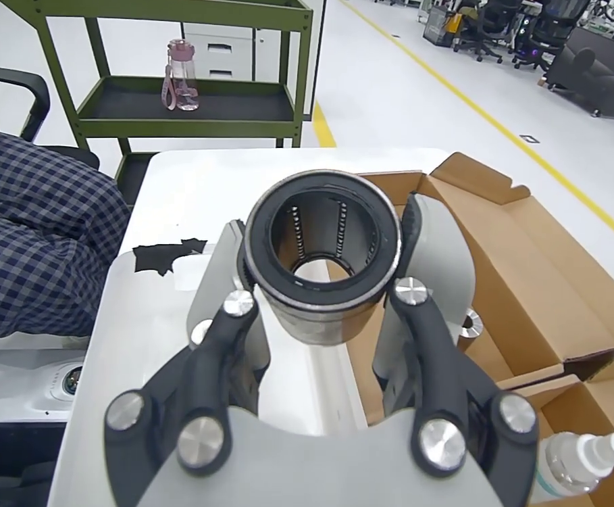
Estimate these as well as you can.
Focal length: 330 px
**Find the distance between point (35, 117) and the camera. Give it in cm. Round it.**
76

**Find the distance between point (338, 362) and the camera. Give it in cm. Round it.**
27

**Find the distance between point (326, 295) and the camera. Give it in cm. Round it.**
10

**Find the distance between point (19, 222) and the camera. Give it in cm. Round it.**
60

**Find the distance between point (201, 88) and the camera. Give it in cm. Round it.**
118

